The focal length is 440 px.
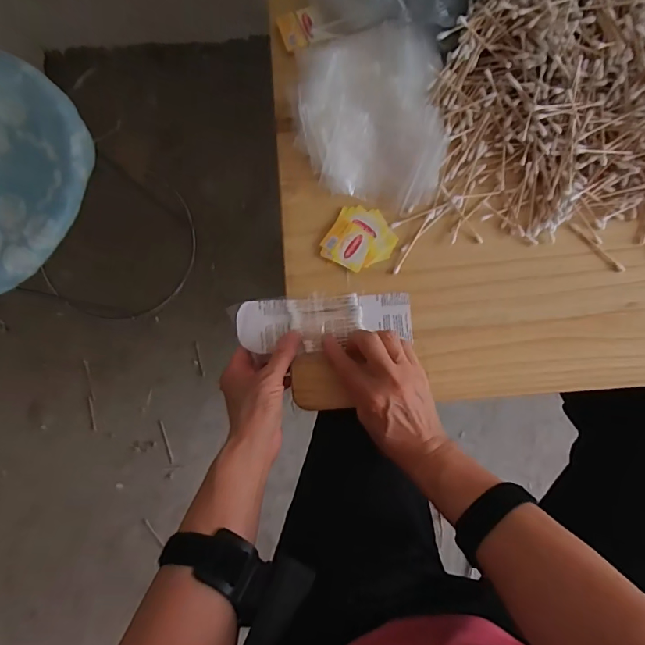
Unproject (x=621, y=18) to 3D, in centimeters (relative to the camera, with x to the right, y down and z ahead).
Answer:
(27.4, -27.9, 40.0)

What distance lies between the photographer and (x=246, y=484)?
352 millimetres

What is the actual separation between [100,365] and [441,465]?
811 mm

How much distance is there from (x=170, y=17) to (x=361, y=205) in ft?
2.273

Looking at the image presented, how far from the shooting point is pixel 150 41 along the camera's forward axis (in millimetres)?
882

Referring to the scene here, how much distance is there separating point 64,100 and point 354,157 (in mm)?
378

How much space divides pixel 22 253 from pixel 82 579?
0.772m

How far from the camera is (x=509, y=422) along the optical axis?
895 mm

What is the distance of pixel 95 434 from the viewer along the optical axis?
0.928 m

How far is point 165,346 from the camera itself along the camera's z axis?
3.021 feet

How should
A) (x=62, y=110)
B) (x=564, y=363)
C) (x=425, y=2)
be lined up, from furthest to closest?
(x=62, y=110), (x=564, y=363), (x=425, y=2)

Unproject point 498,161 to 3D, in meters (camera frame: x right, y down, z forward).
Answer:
(0.178, -0.163, 0.442)

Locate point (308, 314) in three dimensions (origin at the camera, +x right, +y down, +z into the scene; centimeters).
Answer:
(-1.4, -0.8, 43.7)

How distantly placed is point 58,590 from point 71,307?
60.9cm

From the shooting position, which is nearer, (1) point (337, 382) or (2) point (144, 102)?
(1) point (337, 382)

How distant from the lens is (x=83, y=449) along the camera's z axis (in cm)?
94.5

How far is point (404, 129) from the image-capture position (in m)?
0.420

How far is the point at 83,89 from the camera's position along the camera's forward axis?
0.926 m

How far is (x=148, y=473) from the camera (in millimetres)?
919

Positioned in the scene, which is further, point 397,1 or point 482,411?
point 482,411

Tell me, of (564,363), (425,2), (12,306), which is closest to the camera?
(425,2)

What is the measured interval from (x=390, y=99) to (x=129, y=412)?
799 mm
